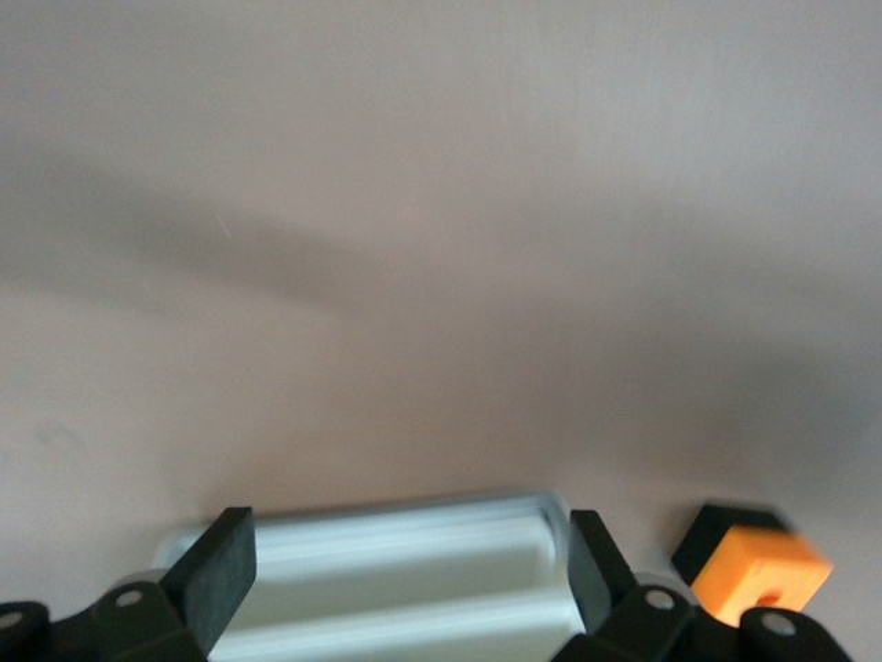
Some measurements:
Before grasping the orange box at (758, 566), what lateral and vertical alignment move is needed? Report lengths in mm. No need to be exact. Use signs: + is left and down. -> (-241, 126)
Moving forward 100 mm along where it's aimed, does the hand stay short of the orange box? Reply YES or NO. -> YES.
